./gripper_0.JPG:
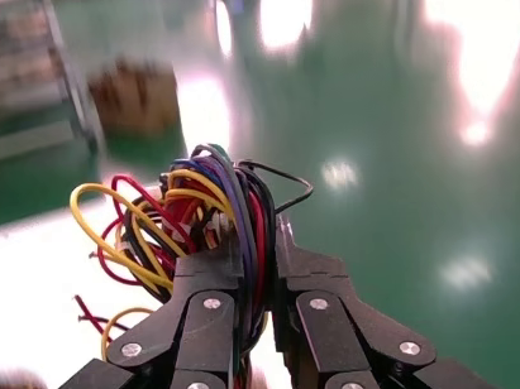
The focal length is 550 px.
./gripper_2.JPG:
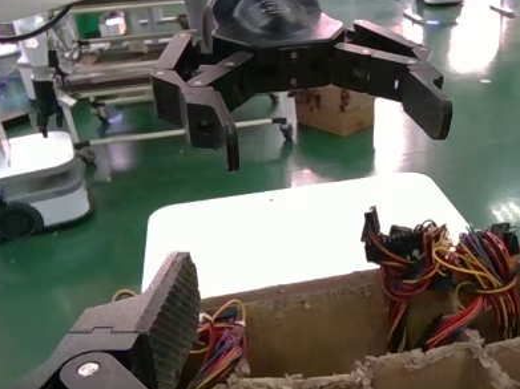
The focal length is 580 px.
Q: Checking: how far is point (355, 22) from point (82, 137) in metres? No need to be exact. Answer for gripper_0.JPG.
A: The estimated distance from point (82, 137) to point (355, 22) is 2.4 metres.
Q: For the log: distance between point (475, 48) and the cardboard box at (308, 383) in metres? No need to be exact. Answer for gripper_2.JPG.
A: In the real scene, point (475, 48) and the cardboard box at (308, 383) are separated by 4.6 metres, point to point.
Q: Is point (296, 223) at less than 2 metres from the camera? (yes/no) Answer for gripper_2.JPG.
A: yes
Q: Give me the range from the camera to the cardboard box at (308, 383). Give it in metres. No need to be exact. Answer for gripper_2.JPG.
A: The z-distance from the camera to the cardboard box at (308, 383) is 0.4 metres.
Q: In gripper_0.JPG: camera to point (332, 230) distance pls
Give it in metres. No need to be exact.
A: From where the picture was taken, point (332, 230) is about 2.1 metres away.
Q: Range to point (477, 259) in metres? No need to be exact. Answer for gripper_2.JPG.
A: Relative to the camera, point (477, 259) sits at a depth of 0.5 metres.
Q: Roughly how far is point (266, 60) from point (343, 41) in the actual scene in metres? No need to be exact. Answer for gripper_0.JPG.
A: Point (266, 60) and point (343, 41) are 0.6 metres apart.
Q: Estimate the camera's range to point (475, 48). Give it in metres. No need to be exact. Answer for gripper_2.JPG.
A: The depth at point (475, 48) is 4.5 metres.
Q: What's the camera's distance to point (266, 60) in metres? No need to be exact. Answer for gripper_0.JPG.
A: Judging by eye, point (266, 60) is 3.8 metres from the camera.
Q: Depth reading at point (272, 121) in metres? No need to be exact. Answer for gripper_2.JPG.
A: The camera's distance to point (272, 121) comes out to 3.4 metres.
